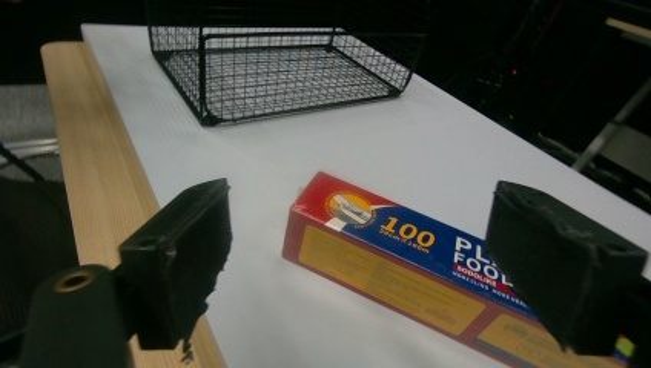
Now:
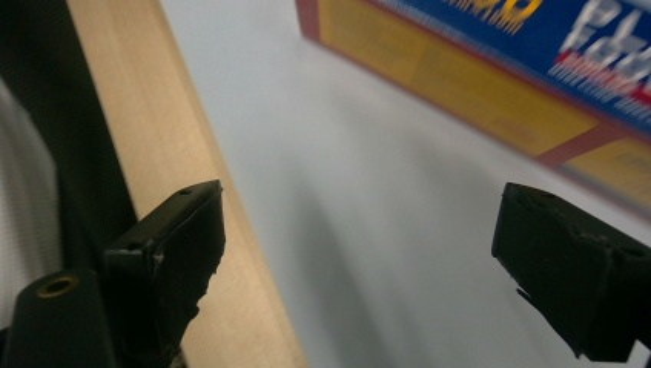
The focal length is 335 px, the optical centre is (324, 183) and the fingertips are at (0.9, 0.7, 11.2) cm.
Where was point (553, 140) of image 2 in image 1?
[466, 320]
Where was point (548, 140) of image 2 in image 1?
[463, 321]
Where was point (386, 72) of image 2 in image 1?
[347, 281]
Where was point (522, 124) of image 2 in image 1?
[444, 312]
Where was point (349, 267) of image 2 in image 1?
out of view
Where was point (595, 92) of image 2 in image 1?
[479, 284]
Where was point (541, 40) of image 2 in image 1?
[442, 257]
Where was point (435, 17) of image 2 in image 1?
[383, 244]
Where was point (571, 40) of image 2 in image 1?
[457, 257]
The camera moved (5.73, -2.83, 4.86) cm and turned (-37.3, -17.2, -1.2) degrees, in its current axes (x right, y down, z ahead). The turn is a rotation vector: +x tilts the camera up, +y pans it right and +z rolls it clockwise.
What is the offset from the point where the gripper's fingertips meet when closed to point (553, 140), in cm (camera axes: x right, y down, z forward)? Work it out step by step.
Same point in image 1: (466, 320)
Lens distortion: small
Without the rotation = (466, 320) rotated by (37.3, 17.2, 1.2) degrees = (596, 100)
Parallax in x = 596 - 553 = 43 px
Pixels from centre = 596 - 324 = 272 px
Depth = (focal length * move right - pixels from centre * move ahead) / parallax = (335 * 5.73 - 272 * 4.86) / 43 = (1919.55 - 1321.92) / 43 = 597.63 / 43 = 13.9 cm
Right of the camera = (x - centre x) * depth / focal length = (553 - 324) * 13.9 / 335 = 9.5 cm
Down from the camera = (y - centre y) * depth / focal length = (140 - 183) * 13.9 / 335 = -1.8 cm
Offset = (right, down, depth) - fingertips = (9.5, -1.8, 13.9) - (0.9, 0.7, 11.2) = (8.6, -2.5, 2.7) cm
Between the fingers? no
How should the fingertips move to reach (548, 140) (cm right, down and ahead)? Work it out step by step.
Same point in image 1: (463, 321)
Lens distortion: small
Without the rotation = (463, 321) rotated by (37.3, 17.2, 1.2) degrees = (591, 101)
Parallax in x = 591 - 548 = 43 px
Pixels from centre = 591 - 324 = 267 px
Depth = (focal length * move right - pixels from centre * move ahead) / parallax = (335 * 5.73 - 267 * 4.86) / 43 = (1919.55 - 1297.62) / 43 = 621.93 / 43 = 14.5 cm
Right of the camera = (x - centre x) * depth / focal length = (548 - 324) * 14.5 / 335 = 9.7 cm
Down from the camera = (y - centre y) * depth / focal length = (140 - 183) * 14.5 / 335 = -1.9 cm
Offset = (right, down, depth) - fingertips = (9.7, -1.9, 14.5) - (0.9, 0.7, 11.2) = (8.8, -2.6, 3.3) cm
Between the fingers? no
